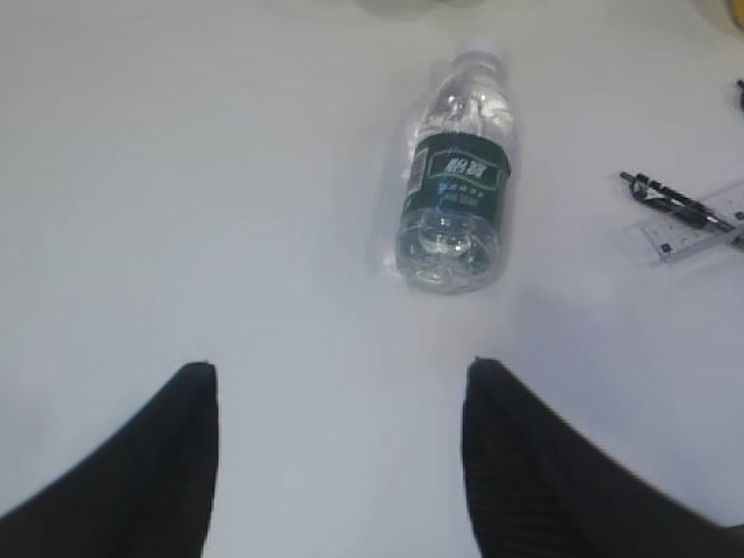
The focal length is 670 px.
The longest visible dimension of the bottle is 17.3 centimeters.
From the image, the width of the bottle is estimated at 5.9 centimeters.
